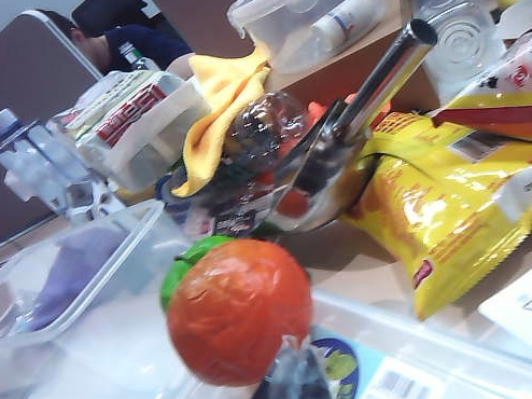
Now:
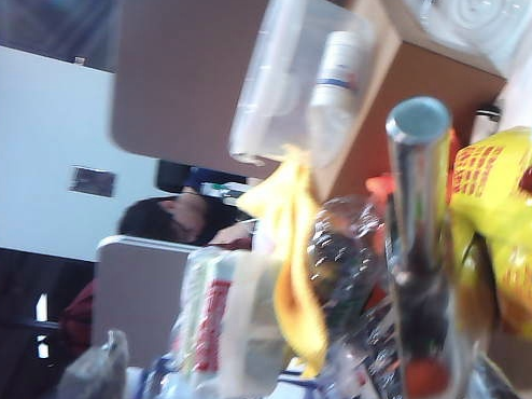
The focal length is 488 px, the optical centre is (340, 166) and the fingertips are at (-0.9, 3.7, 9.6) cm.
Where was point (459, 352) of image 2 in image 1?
[320, 203]
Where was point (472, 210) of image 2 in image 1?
[382, 140]
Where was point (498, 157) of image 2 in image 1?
[417, 121]
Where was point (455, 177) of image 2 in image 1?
[381, 123]
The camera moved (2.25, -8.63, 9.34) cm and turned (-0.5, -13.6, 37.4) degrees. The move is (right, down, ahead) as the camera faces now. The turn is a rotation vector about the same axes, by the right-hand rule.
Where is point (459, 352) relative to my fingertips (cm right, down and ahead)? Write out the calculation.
Match in image 1: (320, 203)
Lens distortion: small
Corrected for the turn = (320, 203) rotated by (0.5, 13.6, -37.4) degrees = (455, 167)
Shift in y = 167 - 352 = -185 px
Pixels from centre = 167 - 166 = 1 px
Depth = (focal length * move down - pixels from centre * move ahead) / shift = (488 * (-8.63) - 1 * 9.34) / (-185) = (-4211.44 - 9.34) / (-185) = -4220.78 / (-185) = 22.8 cm
Right of the camera = (x - centre x) * depth / focal length = (459 - 340) * 22.8 / 488 = 5.6 cm
Down from the camera = (y - centre y) * depth / focal length = (352 - 166) * 22.8 / 488 = 8.7 cm
From the fingertips = (right, down, depth) - fingertips = (5.6, 8.7, 22.8) - (-0.9, 3.7, 9.6) = (6.5, 5.0, 13.2) cm
Between the fingers? no
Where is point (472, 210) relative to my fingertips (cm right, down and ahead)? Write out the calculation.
Match in image 1: (382, 140)
Lens distortion: small
Corrected for the turn = (382, 140) rotated by (0.5, 13.6, -37.4) degrees = (467, 76)
Shift in y = 76 - 210 = -134 px
Pixels from centre = 76 - 166 = -90 px
Depth = (focal length * move down - pixels from centre * move ahead) / shift = (488 * (-8.63) - (-90) * 9.34) / (-134) = (-4211.44 - (-840.6)) / (-134) = -3370.84 / (-134) = 25.2 cm
Right of the camera = (x - centre x) * depth / focal length = (472 - 340) * 25.2 / 488 = 6.8 cm
Down from the camera = (y - centre y) * depth / focal length = (210 - 166) * 25.2 / 488 = 2.3 cm
From the fingertips = (right, down, depth) - fingertips = (6.8, 2.3, 25.2) - (-0.9, 3.7, 9.6) = (7.7, -1.4, 15.6) cm
Between the fingers? no
